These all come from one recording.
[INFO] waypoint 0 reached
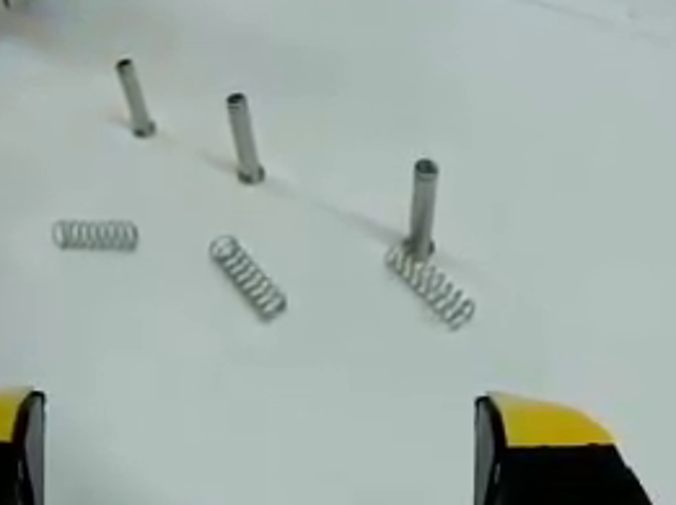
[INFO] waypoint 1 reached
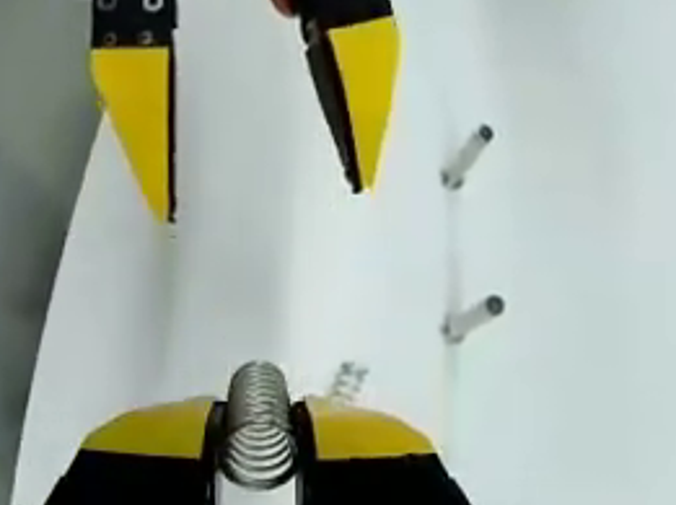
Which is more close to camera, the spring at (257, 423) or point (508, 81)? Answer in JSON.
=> {"value": "spring at (257, 423)"}
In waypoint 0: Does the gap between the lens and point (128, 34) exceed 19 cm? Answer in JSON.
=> {"value": true}
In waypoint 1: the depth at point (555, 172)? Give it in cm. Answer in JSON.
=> {"value_cm": 37.1}
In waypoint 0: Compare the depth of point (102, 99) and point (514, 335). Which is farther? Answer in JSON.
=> {"value": "point (102, 99)"}
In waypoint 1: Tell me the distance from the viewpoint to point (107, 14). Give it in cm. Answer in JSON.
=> {"value_cm": 11.8}
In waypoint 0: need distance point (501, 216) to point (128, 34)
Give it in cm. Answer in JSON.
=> {"value_cm": 39.1}
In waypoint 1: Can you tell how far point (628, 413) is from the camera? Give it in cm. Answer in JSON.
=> {"value_cm": 31.8}
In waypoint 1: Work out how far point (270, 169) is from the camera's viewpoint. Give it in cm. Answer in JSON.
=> {"value_cm": 33.3}
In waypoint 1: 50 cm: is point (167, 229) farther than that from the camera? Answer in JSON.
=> {"value": false}
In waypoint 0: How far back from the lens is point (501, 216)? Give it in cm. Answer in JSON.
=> {"value_cm": 30.0}
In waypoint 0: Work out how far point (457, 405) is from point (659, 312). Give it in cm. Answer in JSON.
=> {"value_cm": 12.1}
